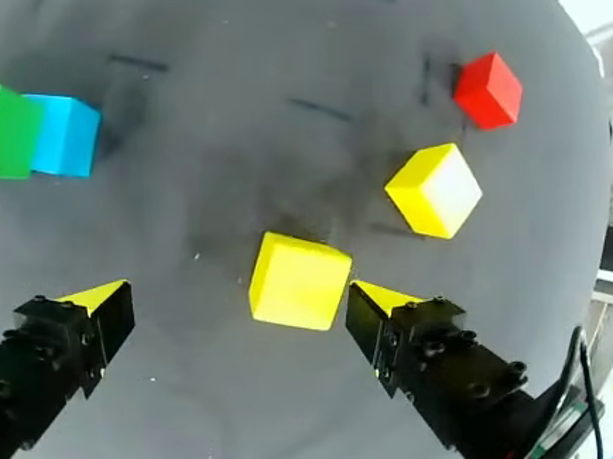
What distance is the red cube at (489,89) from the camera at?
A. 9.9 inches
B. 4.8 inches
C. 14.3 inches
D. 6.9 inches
B. 4.8 inches
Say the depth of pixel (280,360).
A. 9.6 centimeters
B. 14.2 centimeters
B. 14.2 centimeters
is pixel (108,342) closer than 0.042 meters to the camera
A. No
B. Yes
A. No
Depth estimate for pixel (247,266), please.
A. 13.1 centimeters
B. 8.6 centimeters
A. 13.1 centimeters
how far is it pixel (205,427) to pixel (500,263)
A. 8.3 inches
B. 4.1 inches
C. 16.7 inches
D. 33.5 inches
A. 8.3 inches
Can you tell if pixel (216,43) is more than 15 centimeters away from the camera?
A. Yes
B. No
B. No
